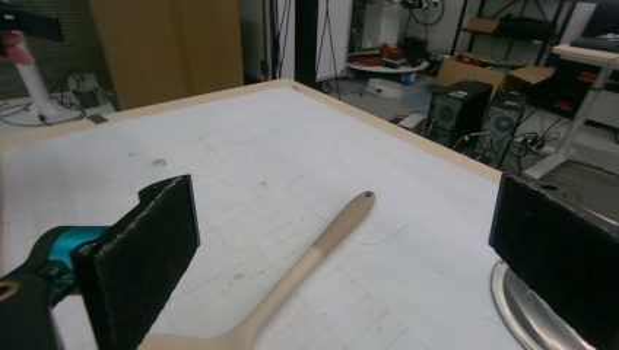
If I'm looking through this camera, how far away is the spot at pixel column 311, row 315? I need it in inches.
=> Estimated at 10.0 inches.
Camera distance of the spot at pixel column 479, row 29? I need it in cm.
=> It's roughly 276.3 centimetres from the lens.
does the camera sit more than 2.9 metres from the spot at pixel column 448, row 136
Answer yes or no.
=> no
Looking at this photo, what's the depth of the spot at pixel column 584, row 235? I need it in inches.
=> The camera is 2.5 inches from the spot at pixel column 584, row 235.
